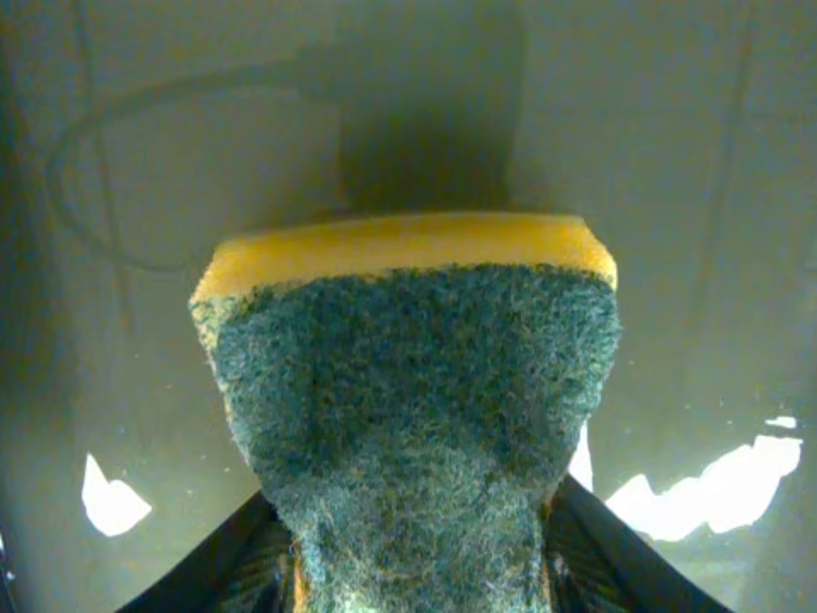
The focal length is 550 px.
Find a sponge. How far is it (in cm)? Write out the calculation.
Position in the image: (411, 332)
Edge pixels: (229, 414), (592, 411)
Span in pixels = sqrt((592 - 229)^2 + (414 - 411)^2) = 363 px
Physical span: about 4.7 cm
Depth = focal length * physical span / span in pixels = 550 * 4.7 / 363 = 7.1 cm
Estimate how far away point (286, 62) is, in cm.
8.0
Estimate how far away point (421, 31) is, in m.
0.08
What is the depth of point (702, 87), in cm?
8.2
